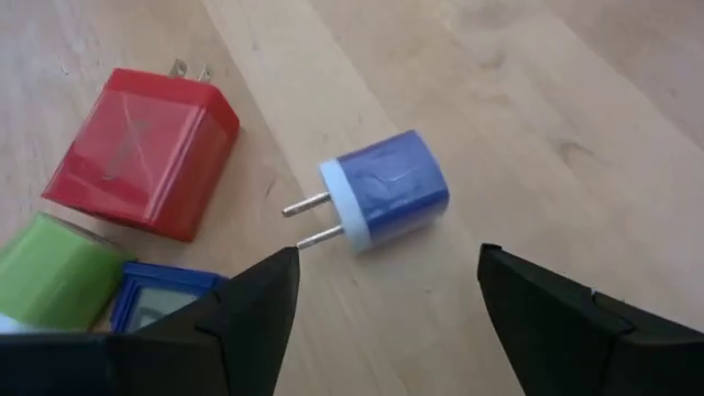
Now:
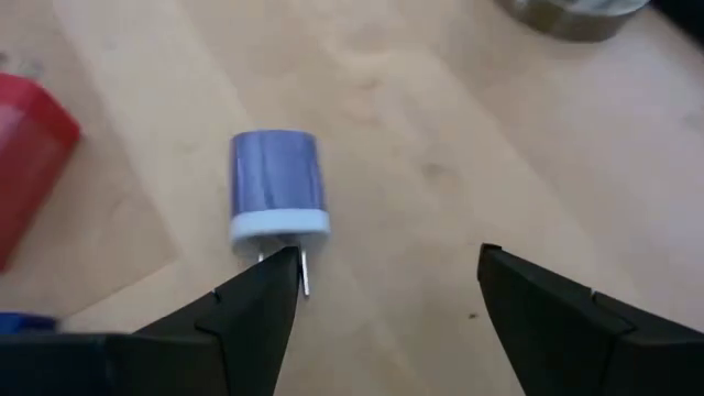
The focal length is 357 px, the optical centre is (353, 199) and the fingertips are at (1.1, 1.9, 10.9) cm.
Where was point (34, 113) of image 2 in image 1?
[211, 110]
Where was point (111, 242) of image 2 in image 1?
[269, 216]
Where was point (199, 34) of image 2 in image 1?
[329, 29]
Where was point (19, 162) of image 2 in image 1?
[203, 151]
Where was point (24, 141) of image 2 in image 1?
[205, 134]
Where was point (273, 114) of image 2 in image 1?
[400, 100]
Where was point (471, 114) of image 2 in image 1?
[611, 83]
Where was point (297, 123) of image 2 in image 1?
[421, 106]
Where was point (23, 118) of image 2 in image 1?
[204, 115]
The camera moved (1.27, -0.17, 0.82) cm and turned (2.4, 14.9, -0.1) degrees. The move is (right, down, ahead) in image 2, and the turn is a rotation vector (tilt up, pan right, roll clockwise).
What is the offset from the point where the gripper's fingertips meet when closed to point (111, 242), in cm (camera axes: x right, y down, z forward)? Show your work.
Same point in image 1: (269, 216)
Lens distortion: small
Without the rotation = (269, 216) rotated by (-2.4, -14.9, 0.1) degrees = (162, 233)
Shift in x = 162 - 111 = 51 px
Pixels from centre = 162 - 353 = -191 px
Depth = (focal length * move right - pixels from centre * move ahead) / shift = (357 * 1.27 - (-191) * 0.82) / 51 = (453.39 - (-156.62)) / 51 = 610.01 / 51 = 12.0 cm
Right of the camera = (x - centre x) * depth / focal length = (111 - 353) * 12.0 / 357 = -8.1 cm
Down from the camera = (y - centre y) * depth / focal length = (242 - 199) * 12.0 / 357 = 1.4 cm
From the fingertips = (right, down, depth) - fingertips = (-8.1, 1.4, 12.0) - (1.1, 1.9, 10.9) = (-9.2, -0.5, 1.1) cm
Between the fingers? no
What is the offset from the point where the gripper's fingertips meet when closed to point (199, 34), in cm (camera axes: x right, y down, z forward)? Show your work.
Same point in image 1: (329, 29)
Lens distortion: small
Without the rotation = (329, 29) rotated by (-2.4, -14.9, 0.1) degrees = (234, 39)
Shift in x = 234 - 199 = 35 px
Pixels from centre = 234 - 353 = -119 px
Depth = (focal length * move right - pixels from centre * move ahead) / shift = (357 * 1.27 - (-119) * 0.82) / 35 = (453.39 - (-97.58)) / 35 = 550.97 / 35 = 15.7 cm
Right of the camera = (x - centre x) * depth / focal length = (199 - 353) * 15.7 / 357 = -6.8 cm
Down from the camera = (y - centre y) * depth / focal length = (34 - 199) * 15.7 / 357 = -7.3 cm
From the fingertips = (right, down, depth) - fingertips = (-6.8, -7.3, 15.7) - (1.1, 1.9, 10.9) = (-7.9, -9.2, 4.8) cm
Between the fingers? no
